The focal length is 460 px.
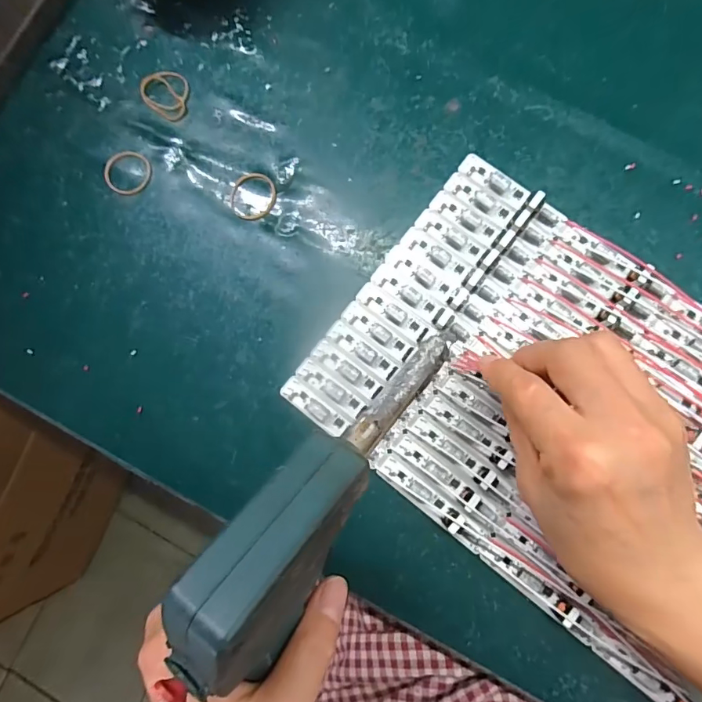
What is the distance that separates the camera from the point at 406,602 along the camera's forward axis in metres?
0.266

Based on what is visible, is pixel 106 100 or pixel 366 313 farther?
pixel 106 100

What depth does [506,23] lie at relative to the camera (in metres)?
0.299

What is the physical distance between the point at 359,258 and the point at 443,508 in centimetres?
15.9

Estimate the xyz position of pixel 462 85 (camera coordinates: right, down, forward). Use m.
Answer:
(0.072, -0.172, 0.298)

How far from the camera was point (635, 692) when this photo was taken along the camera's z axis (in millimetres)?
251

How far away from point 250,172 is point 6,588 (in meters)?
0.866

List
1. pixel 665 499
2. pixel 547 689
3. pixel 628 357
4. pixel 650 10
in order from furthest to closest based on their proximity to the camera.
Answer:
pixel 650 10
pixel 547 689
pixel 628 357
pixel 665 499

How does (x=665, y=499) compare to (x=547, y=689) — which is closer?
(x=665, y=499)

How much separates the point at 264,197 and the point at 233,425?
148mm

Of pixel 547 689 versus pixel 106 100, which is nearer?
pixel 547 689

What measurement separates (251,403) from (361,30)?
10.16 inches

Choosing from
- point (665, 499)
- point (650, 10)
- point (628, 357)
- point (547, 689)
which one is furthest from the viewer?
point (650, 10)

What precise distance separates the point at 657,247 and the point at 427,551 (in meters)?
0.228

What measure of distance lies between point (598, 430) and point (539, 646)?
0.508 ft

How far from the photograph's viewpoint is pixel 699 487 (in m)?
0.258

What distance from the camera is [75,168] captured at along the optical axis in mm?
310

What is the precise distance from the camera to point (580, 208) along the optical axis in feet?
0.927

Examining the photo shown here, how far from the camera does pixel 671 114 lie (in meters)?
0.283

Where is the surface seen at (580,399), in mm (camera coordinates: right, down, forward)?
(99, 21, 199)

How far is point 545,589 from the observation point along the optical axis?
261 millimetres

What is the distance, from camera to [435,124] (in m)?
0.296

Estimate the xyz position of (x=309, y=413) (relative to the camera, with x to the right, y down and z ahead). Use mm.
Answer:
(-25, 38, 278)
